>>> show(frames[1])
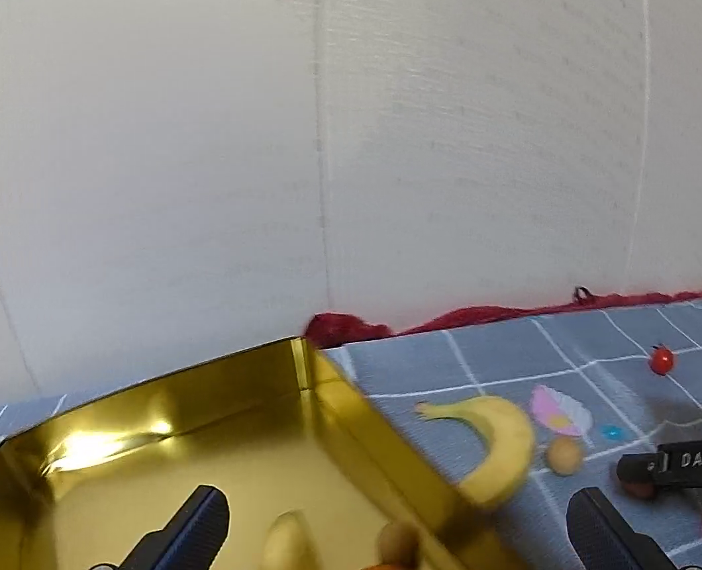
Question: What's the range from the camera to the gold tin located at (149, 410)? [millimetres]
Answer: 276

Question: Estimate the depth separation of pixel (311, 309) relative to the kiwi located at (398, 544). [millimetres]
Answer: 236

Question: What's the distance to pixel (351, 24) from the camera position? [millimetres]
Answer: 329

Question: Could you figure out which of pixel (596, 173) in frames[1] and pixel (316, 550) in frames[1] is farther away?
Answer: pixel (596, 173) in frames[1]

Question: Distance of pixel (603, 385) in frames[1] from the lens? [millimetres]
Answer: 306

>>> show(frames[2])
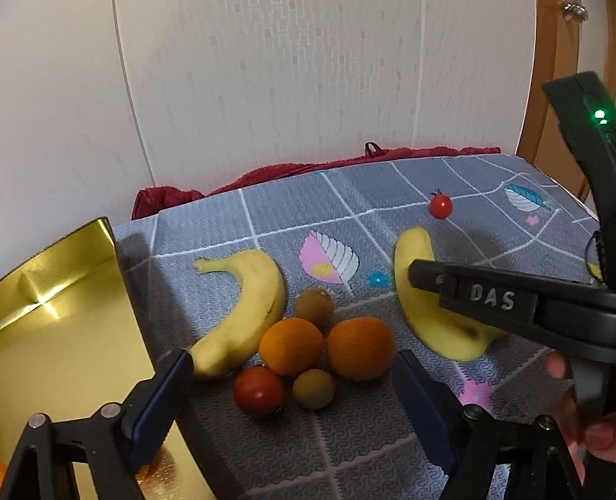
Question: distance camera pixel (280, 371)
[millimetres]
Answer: 151

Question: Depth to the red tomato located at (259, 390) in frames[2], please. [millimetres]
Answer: 138

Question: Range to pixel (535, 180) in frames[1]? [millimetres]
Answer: 408

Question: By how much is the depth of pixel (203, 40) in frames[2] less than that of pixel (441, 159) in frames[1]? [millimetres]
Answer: 153

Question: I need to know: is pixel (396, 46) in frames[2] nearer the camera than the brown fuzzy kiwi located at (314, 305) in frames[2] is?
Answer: no

